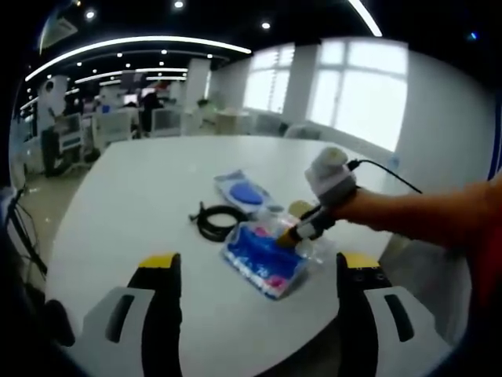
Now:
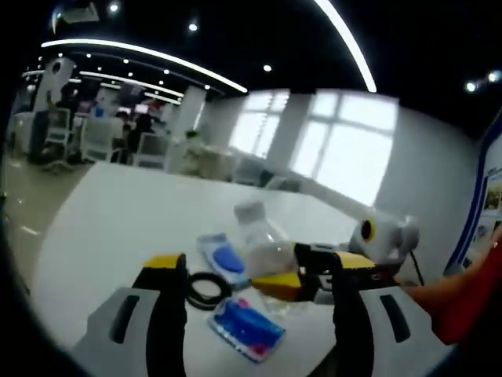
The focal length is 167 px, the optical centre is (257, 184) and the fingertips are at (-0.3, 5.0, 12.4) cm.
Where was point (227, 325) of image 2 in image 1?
[241, 255]
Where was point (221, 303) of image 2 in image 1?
[235, 229]
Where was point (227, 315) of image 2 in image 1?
[241, 243]
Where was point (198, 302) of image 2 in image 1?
[212, 234]
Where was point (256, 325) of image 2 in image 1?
[274, 254]
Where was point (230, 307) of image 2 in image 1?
[245, 234]
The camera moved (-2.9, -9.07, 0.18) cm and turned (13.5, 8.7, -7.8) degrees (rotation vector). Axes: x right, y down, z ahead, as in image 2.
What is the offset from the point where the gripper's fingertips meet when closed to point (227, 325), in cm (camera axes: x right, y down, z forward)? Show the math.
Match in image 1: (241, 255)
Lens distortion: too large to triangulate
Depth by eye ≈ 22.7 cm
Right of the camera ≈ -5.8 cm
Down from the camera ≈ 26.5 cm
Offset = (right, down, depth) − fingertips = (-5.8, 26.5, 22.7) − (-0.3, 5.0, 12.4) = (-5.5, 21.5, 10.3) cm
Would closing now pinch that exact spot? no
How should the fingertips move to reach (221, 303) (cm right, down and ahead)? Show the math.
Match in image 1: (235, 229)
Lens distortion: too large to triangulate
Depth by eye ≈ 25.6 cm
Right of the camera ≈ -7.0 cm
Down from the camera ≈ 22.8 cm
Offset = (right, down, depth) − fingertips = (-7.0, 22.8, 25.6) − (-0.3, 5.0, 12.4) = (-6.7, 17.8, 13.2) cm
Would closing now pinch that exact spot? no
